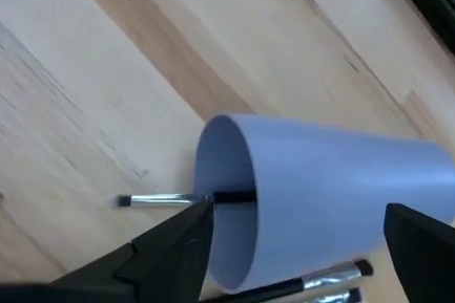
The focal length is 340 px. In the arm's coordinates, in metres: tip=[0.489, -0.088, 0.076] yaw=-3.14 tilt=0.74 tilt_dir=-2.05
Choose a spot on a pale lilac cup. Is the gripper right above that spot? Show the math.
Pale lilac cup: at (336, 203)
Going straight down, the gripper lands at: (283, 220)
Gap right in the picture ≈ 0.025 m
Gap up in the picture ≈ 0.008 m
Picture right, in the arm's axes = (cos(yaw), sin(yaw)) = (cos(-3.14), sin(-3.14)) = (-1.000, -0.002)
Picture up, in the arm's axes = (-sin(yaw), cos(yaw)) = (0.002, -1.000)
Move = gap right × picture right + gap up × picture up = 0.025 × (-1.000, -0.002) + 0.008 × (0.002, -1.000) = (-0.025, -0.008) m
New position = tip + move = (0.489, -0.088) + (-0.025, -0.008) = (0.464, -0.096) m
Length of the move = √((-0.025)² + (-0.008)²) = 0.026 m
Lined up (within 0.02 m)? 0.026 ≥ 0.02, so no
